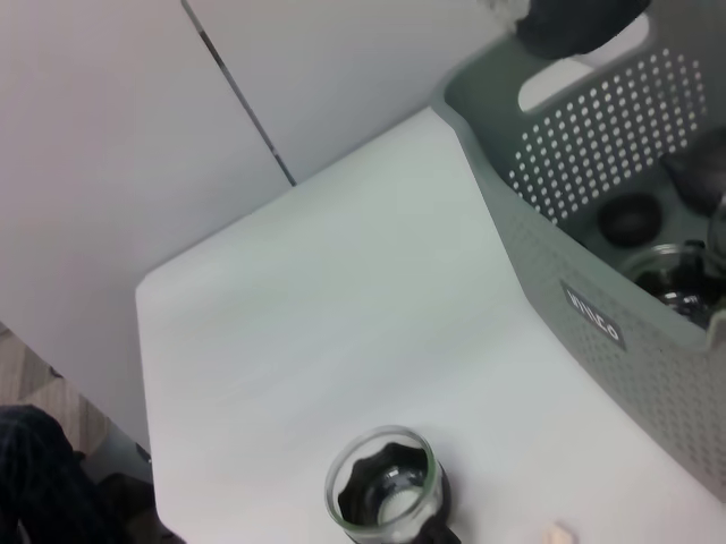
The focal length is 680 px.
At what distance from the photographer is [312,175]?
871mm

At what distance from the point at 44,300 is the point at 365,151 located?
43.5 cm

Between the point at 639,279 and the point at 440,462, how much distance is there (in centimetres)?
18.4

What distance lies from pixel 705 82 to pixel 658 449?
29.3 centimetres

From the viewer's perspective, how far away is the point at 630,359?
36.8 cm

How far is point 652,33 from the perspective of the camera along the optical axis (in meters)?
0.507

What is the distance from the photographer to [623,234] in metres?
0.540

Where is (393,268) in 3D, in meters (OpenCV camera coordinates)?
(0.022, -0.007, 0.658)

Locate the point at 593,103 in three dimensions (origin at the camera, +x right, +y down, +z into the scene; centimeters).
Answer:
(16.9, -13.0, 52.3)

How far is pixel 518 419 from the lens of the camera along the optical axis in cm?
47.4

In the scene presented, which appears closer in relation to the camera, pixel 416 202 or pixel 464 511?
pixel 464 511

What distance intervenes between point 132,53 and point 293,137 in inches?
7.91

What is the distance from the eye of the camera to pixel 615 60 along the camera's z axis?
1.689 ft

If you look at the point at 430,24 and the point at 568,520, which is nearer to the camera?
the point at 568,520

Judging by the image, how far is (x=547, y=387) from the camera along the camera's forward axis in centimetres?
48.4

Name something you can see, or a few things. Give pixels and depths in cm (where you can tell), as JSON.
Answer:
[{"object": "glass cup", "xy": [669, 285]}, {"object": "teacup", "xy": [386, 494], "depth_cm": 46.5}]

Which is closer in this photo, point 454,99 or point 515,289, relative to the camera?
point 454,99

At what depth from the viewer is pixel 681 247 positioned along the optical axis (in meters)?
0.457
